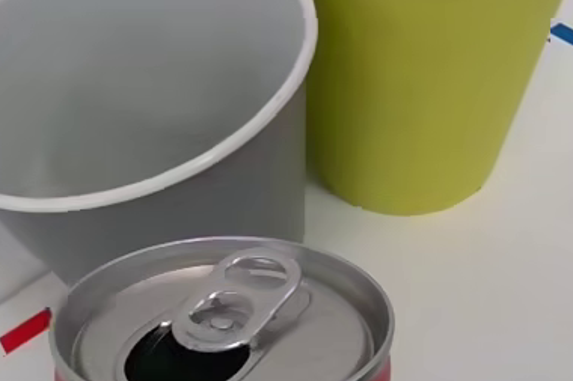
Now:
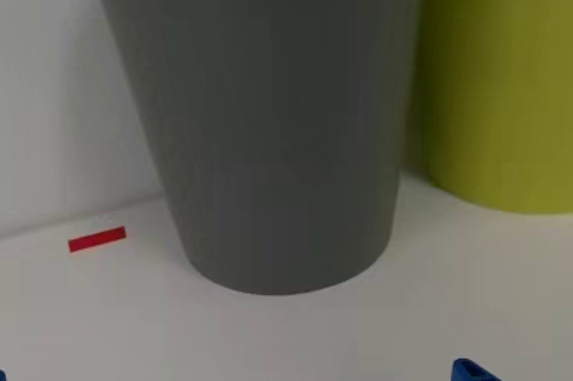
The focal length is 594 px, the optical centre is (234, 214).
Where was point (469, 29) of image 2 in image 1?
[347, 95]
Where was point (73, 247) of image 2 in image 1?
[6, 346]
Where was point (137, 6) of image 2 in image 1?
[30, 239]
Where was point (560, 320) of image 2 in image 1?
[458, 347]
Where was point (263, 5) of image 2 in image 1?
[165, 232]
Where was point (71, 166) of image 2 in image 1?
out of view
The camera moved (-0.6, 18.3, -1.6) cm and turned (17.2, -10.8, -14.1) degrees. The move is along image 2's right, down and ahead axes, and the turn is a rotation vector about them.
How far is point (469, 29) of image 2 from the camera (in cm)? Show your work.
In image 1: (347, 95)
Lens distortion: small
With the camera's turn undone = (347, 95) rotated by (-17.2, 10.8, 14.1) degrees = (472, 319)
Parallax in y = 319 - 29 = 290 px
Pixels from centre = 319 - 214 = 105 px
Depth = (focal length * move down - pixels from centre * move ahead) / parallax = (594 * 18.3 - 105 * (-1.6)) / 290 = (10870.2 - (-168)) / 290 = 11038.2 / 290 = 38.1 cm
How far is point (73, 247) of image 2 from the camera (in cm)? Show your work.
In image 1: (6, 346)
Lens distortion: small
With the camera's turn undone = (6, 346) rotated by (-17.2, 10.8, 14.1) degrees = (62, 485)
Parallax in y = 485 - 247 = 238 px
Pixels from centre = 485 - 214 = 271 px
Depth = (focal length * move down - pixels from centre * move ahead) / parallax = (594 * 18.3 - 271 * (-1.6)) / 238 = (10870.2 - (-433.6)) / 238 = 11303.8 / 238 = 47.5 cm
